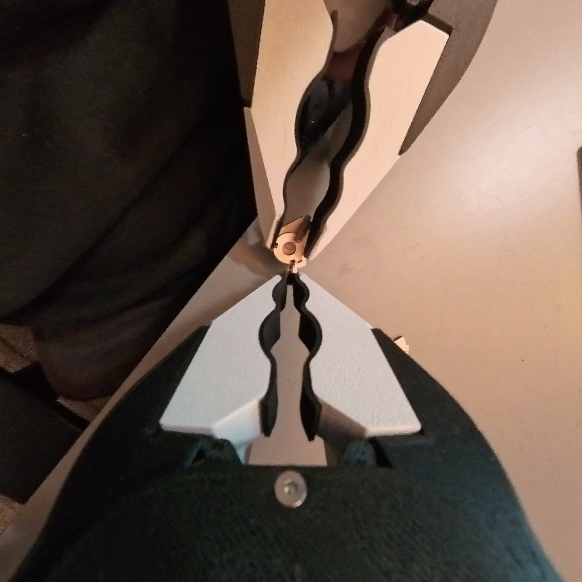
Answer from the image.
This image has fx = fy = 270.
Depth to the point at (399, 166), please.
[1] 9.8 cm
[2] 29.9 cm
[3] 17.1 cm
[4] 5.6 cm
[3] 17.1 cm
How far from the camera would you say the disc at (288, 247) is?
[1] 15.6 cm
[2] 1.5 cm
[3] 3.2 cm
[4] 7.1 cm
[1] 15.6 cm
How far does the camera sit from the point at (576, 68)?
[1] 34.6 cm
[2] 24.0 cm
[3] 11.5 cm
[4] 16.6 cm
[4] 16.6 cm
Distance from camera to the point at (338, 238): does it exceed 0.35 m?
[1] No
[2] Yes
[1] No
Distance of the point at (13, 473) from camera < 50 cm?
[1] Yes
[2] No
[1] Yes
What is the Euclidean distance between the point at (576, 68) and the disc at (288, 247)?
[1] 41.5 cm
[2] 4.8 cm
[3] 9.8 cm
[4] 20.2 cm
[4] 20.2 cm
